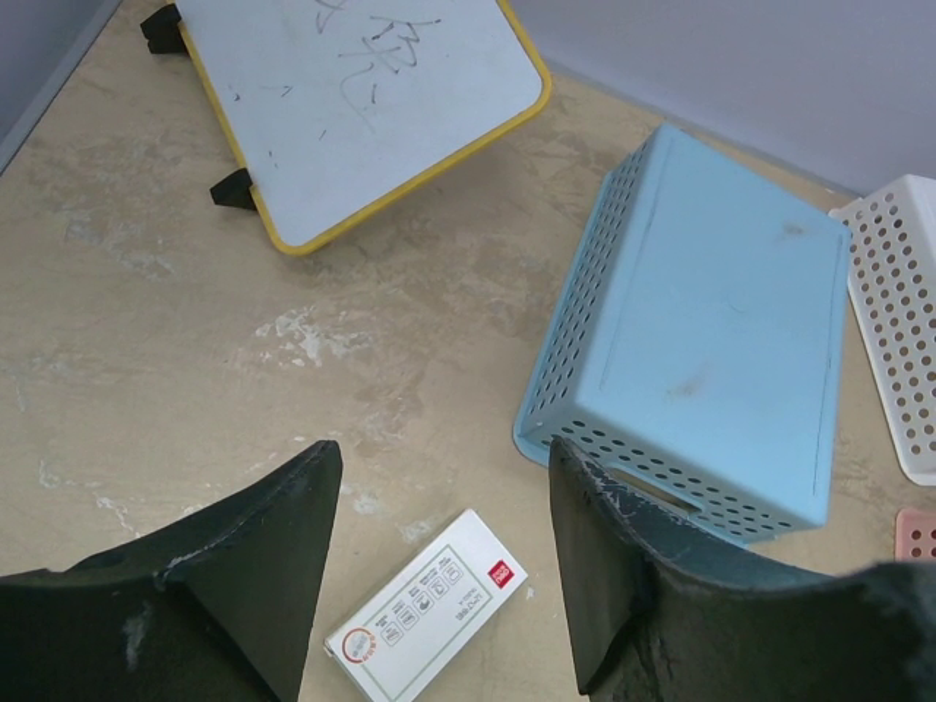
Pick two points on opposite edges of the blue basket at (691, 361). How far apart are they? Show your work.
Actual span ≈ 21.2 cm
Opposite edges: (567, 282), (837, 386)
Span in the image = √((837 - 567)² + (386 - 282)²) = 289 px
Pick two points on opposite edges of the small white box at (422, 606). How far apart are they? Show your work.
Actual span ≈ 5.3 cm
Opposite edges: (396, 578), (460, 647)
Span in the image = √((460 - 396)² + (647 - 578)²) = 94 px
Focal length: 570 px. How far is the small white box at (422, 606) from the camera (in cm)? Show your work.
Depth = focal length × actual span / span in the image = 570 × 5.3 / 94 = 32.1 cm
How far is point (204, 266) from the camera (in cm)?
39.0
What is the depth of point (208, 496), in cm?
34.2
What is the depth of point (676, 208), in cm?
42.4
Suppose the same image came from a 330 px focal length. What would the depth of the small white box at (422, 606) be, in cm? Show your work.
Depth = focal length × actual span / span in the image = 330 × 5.3 / 94 = 18.6 cm
